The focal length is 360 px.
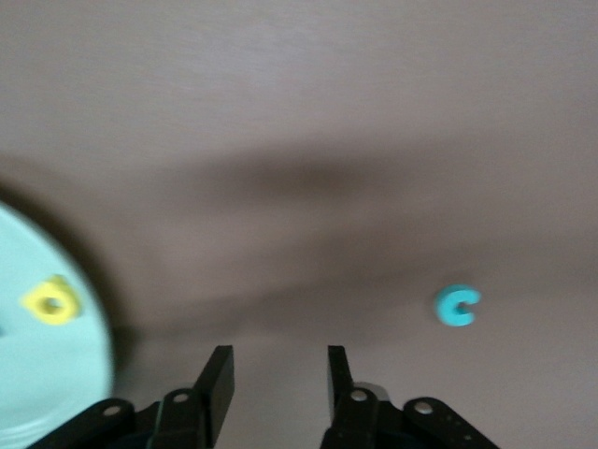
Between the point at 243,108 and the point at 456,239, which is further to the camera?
the point at 456,239

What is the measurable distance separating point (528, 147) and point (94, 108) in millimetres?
228

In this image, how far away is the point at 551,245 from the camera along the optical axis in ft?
0.699

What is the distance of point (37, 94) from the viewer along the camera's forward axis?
0.177 m

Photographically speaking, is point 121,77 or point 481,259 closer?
point 121,77

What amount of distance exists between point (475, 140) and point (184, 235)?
16.6cm

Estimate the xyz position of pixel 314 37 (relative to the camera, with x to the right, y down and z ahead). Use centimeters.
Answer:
(0.6, -9.2, 17.4)

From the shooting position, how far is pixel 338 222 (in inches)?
8.00

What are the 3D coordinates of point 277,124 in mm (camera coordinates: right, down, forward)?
(-13, -53, 186)

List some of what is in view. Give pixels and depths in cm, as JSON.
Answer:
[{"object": "green plate", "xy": [38, 374], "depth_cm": 21.7}]

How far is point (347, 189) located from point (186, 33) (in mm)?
110

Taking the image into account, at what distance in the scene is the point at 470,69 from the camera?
7.14 inches

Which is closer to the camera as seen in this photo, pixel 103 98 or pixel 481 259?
pixel 103 98

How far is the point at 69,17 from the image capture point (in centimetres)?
16.8

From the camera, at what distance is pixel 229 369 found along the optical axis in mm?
155

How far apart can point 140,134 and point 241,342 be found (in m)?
0.134

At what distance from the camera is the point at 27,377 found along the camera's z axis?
21.8cm

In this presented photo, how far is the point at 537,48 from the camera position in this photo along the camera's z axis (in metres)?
0.180
